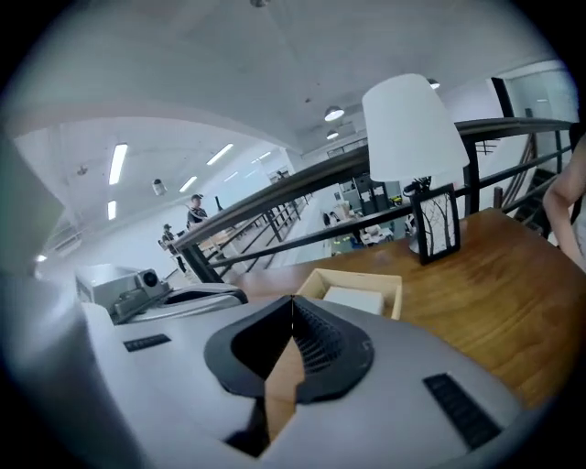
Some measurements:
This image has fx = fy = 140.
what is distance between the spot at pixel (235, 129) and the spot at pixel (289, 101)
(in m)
About 1.845 m.
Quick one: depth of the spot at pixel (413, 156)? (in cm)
About 15.4 cm.
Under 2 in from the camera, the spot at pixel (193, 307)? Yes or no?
No.
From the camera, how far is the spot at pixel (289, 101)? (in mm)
About 2593 mm.
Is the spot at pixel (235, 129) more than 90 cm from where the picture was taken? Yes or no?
Yes.
